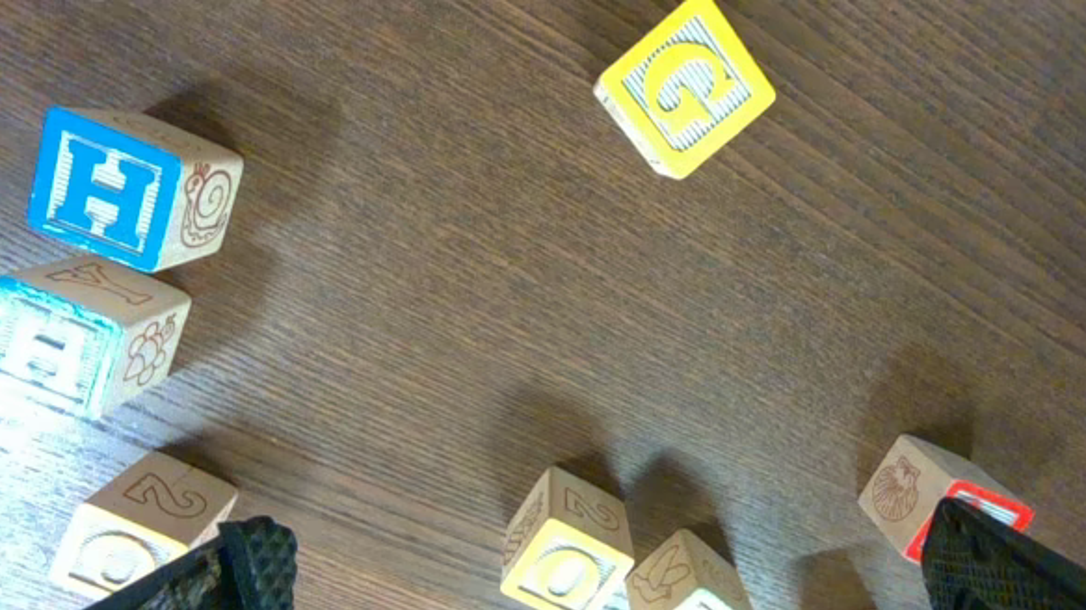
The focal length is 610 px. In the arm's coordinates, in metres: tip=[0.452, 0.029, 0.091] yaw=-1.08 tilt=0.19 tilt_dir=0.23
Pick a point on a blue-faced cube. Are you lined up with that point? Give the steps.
Blue-faced cube: at (88, 317)
Where the gripper would land: (573, 358)
Gap right in the picture: about -0.122 m
Gap up in the picture: about 0.022 m
Picture right, in the arm's axes = (cos(yaw), sin(yaw)) = (cos(-1.08), sin(-1.08)) = (0.471, -0.882)
Picture up, in the arm's axes = (-sin(yaw), cos(yaw)) = (0.882, 0.471)
Move = gap right * picture right + gap up * picture up = -0.122 * (0.471, -0.882) + 0.022 * (0.882, 0.471) = (-0.038, 0.118) m
Target = tip + move = (0.452, 0.029) + (-0.038, 0.118) = (0.414, 0.147) m
Length of the move = sqrt((-0.038)^2 + 0.118^2) = 0.124 m
Lined up (within 0.02 m)? 0.124 >= 0.02, so no
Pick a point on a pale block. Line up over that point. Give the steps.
Pale block: at (157, 510)
Where the gripper would land: (573, 358)
Gap right in the picture: about -0.121 m
Gap up in the picture: about -0.038 m
Picture right, in the arm's axes = (cos(yaw), sin(yaw)) = (cos(-1.08), sin(-1.08)) = (0.471, -0.882)
Picture up, in the arm's axes = (-sin(yaw), cos(yaw)) = (0.882, 0.471)
Move = gap right * picture right + gap up * picture up = -0.121 * (0.471, -0.882) + (-0.038) * (0.882, 0.471) = (-0.091, 0.089) m
Target = tip + move = (0.452, 0.029) + (-0.091, 0.089) = (0.361, 0.118) m
Length of the move = sqrt((-0.091)^2 + 0.089^2) = 0.127 m
Lined up before the move (within 0.02 m)? 0.127 >= 0.02, so no
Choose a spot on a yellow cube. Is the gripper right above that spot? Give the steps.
Yellow cube: at (683, 92)
Where the gripper would land: (573, 358)
Gap right in the picture: about 0.024 m
Gap up in the picture: about 0.075 m
Picture right, in the arm's axes = (cos(yaw), sin(yaw)) = (cos(-1.08), sin(-1.08)) = (0.471, -0.882)
Picture up, in the arm's axes = (-sin(yaw), cos(yaw)) = (0.882, 0.471)
Move = gap right * picture right + gap up * picture up = 0.024 * (0.471, -0.882) + 0.075 * (0.882, 0.471) = (0.077, 0.014) m
Target = tip + move = (0.452, 0.029) + (0.077, 0.014) = (0.529, 0.043) m
Length of the move = sqrt(0.077^2 + 0.014^2) = 0.078 m
Lined up (within 0.02 m)? 0.078 >= 0.02, so no
